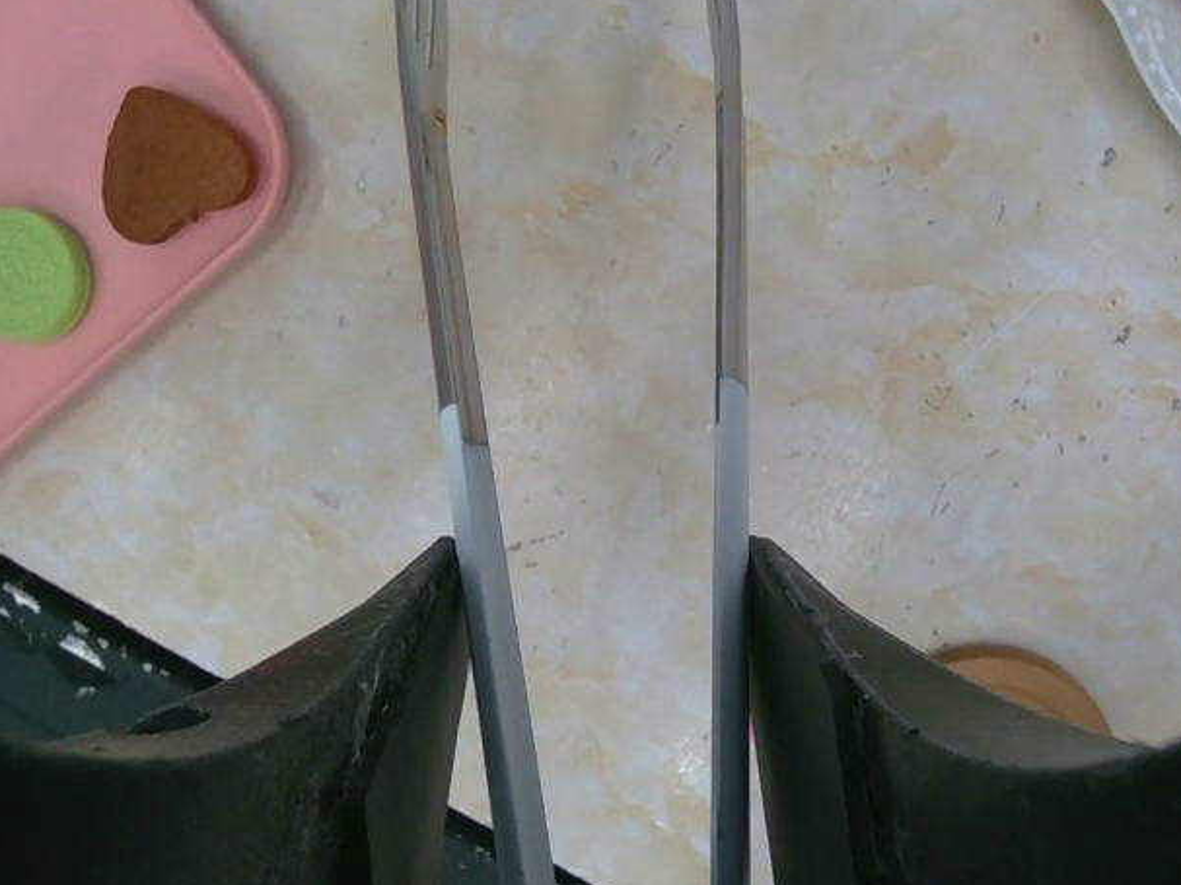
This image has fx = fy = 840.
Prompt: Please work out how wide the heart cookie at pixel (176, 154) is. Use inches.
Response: 1.8

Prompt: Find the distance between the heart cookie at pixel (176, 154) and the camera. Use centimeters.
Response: 26.5

